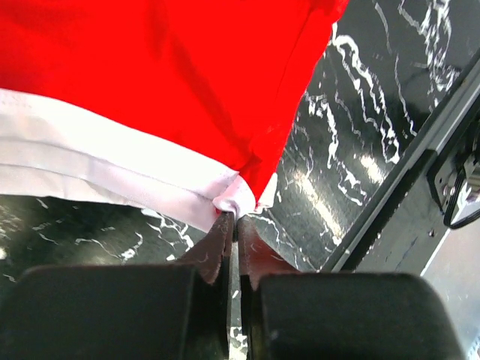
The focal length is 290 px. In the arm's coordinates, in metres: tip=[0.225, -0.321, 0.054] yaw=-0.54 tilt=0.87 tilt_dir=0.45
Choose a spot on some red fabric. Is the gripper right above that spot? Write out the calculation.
Red fabric: at (172, 67)
Where the gripper would land: (202, 203)
Offset right in the picture ≈ -0.019 m
Offset up in the picture ≈ 0.078 m
Picture right, in the arm's axes = (cos(yaw), sin(yaw)) = (cos(-0.54), sin(-0.54)) = (0.858, -0.514)
Picture up, in the arm's axes = (-sin(yaw), cos(yaw)) = (0.514, 0.858)
Move = offset right × picture right + offset up × picture up = -0.019 × (0.858, -0.514) + 0.078 × (0.514, 0.858) = (0.024, 0.077) m
New position = tip + move = (0.225, -0.321) + (0.024, 0.077) = (0.249, -0.244) m
Length of the move = √(0.024² + 0.077²) = 0.081 m
Lined up (within 0.02 m)? 0.081 ≥ 0.02, so no
